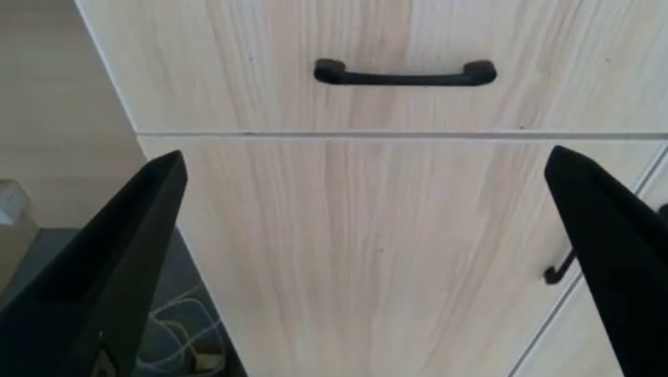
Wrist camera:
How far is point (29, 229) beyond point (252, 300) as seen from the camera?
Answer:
about 633 millimeters
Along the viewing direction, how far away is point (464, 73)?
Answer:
about 338 millimeters
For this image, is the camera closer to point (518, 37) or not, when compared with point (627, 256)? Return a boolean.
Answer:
false
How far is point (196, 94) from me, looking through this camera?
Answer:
about 370 millimeters
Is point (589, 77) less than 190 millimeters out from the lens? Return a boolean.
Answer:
false
